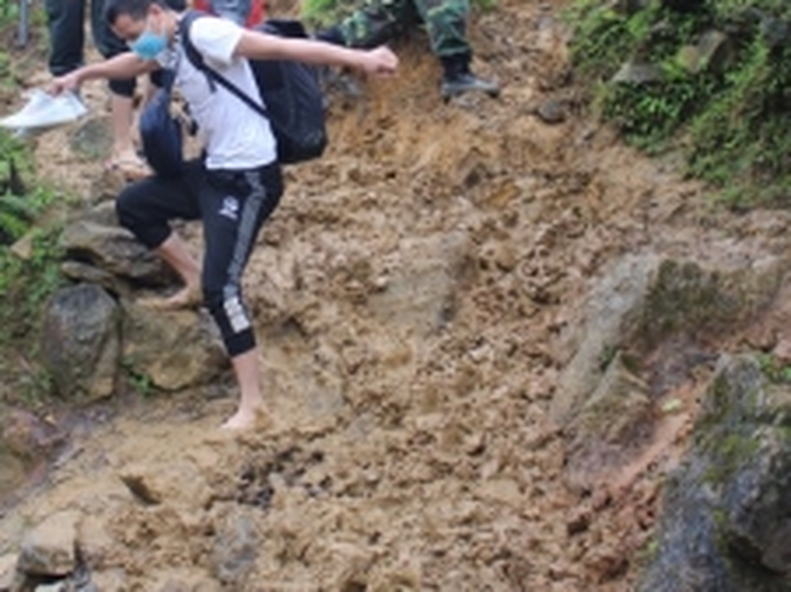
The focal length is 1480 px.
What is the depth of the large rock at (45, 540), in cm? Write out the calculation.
Endpoints: (57, 512), (57, 578)
Physical size ≈ 25.9 cm
Size in the image = 578 - 512 = 66 px
Depth = focal length × physical size / size in the image = 1480 × 25.9 / 66 = 580.8 cm
